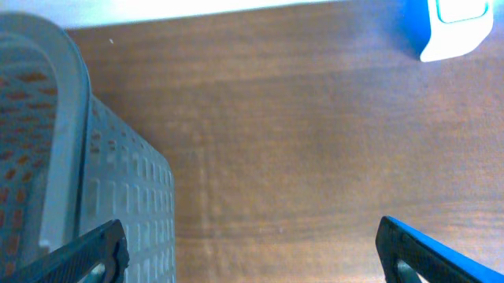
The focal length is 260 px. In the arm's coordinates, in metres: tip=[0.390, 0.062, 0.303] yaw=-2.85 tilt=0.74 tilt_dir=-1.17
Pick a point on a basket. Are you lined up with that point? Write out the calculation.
Basket: at (87, 176)
Where the gripper would land if it went straight down: (272, 220)
Error right in the picture ≈ -0.102 m
Error up in the picture ≈ 0.028 m
Picture right, in the arm's axes = (cos(yaw), sin(yaw)) = (cos(-2.85), sin(-2.85)) = (-0.958, -0.287)
Picture up, in the arm's axes = (-sin(yaw), cos(yaw)) = (0.287, -0.958)
Move = error right × picture right + error up × picture up = -0.102 × (-0.958, -0.287) + 0.028 × (0.287, -0.958) = (0.106, 0.002) m
Goal = tip + move = (0.390, 0.062) + (0.106, 0.002) = (0.496, 0.064) m
Length of the move = √(0.106² + 0.002²) = 0.106 m
Lined up (within 0.02 m)? 0.106 ≥ 0.02, so no
